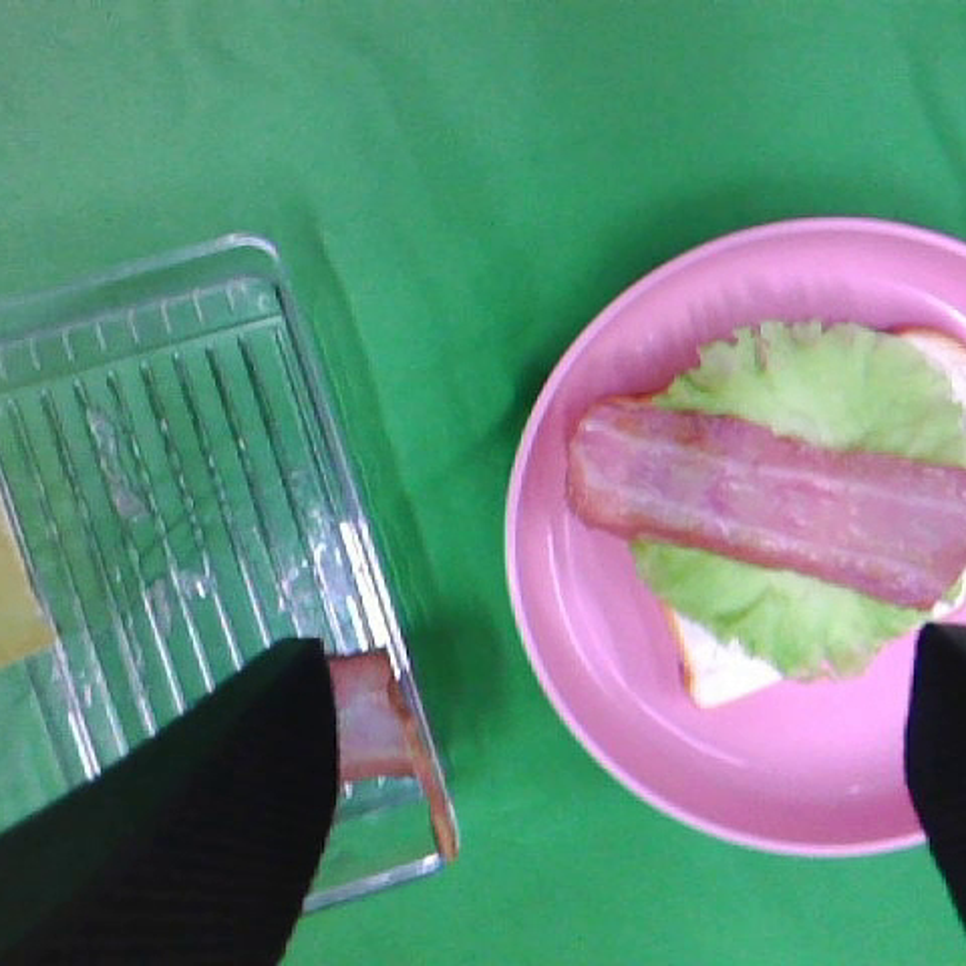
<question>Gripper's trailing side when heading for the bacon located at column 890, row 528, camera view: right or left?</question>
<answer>Left</answer>
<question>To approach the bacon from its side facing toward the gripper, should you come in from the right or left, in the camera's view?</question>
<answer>Left</answer>
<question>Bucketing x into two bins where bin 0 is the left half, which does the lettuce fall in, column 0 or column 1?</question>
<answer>Column 1</answer>
